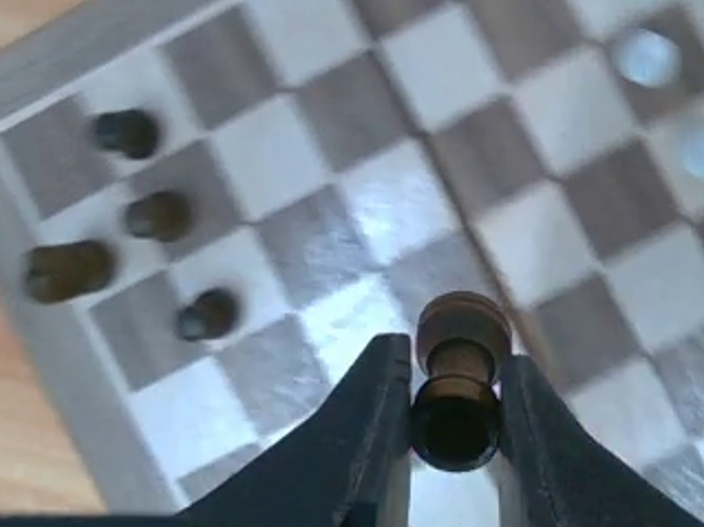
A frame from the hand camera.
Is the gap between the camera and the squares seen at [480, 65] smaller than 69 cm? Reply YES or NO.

YES

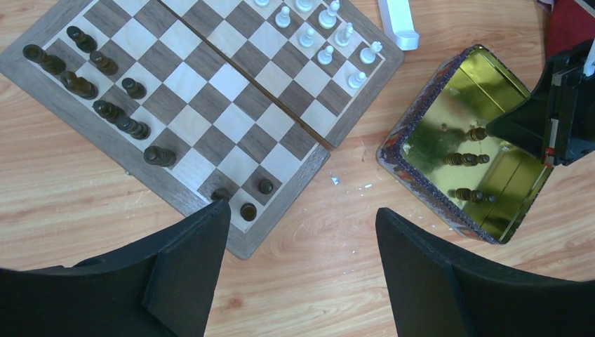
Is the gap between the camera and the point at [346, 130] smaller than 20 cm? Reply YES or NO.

NO

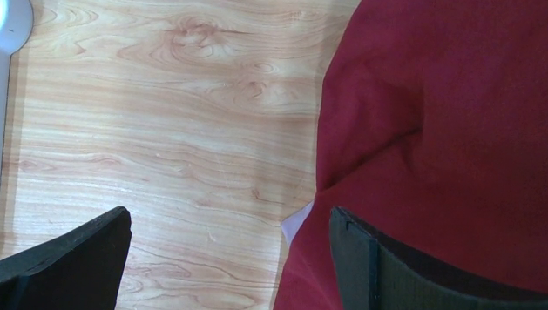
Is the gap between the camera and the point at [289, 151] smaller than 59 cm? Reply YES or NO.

YES

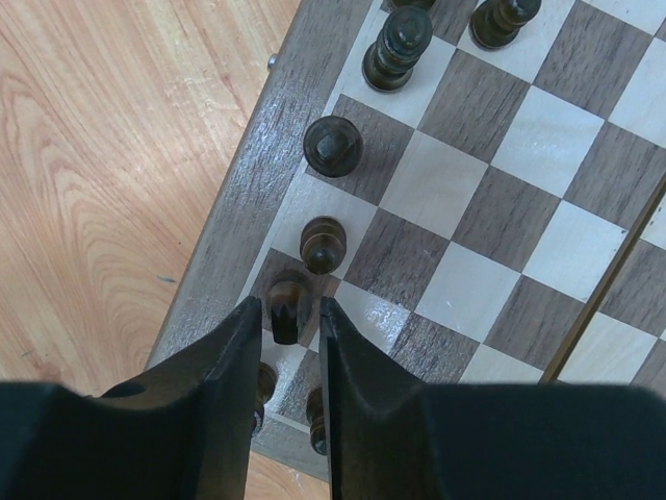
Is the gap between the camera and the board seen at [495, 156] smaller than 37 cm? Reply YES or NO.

YES

